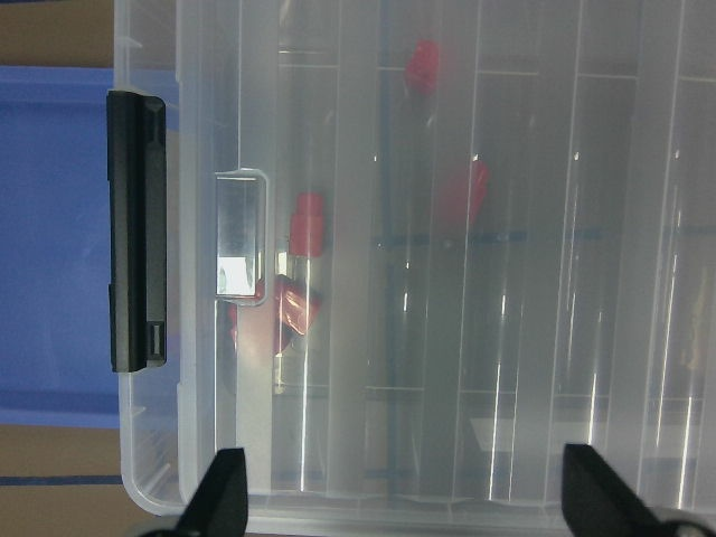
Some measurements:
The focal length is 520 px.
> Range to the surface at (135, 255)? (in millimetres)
321 millimetres
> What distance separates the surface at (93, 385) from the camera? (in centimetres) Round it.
51 centimetres
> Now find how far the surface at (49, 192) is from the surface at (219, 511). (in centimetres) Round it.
47 centimetres
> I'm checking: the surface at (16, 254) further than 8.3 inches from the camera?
Yes
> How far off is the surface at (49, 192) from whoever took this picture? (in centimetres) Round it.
49 centimetres
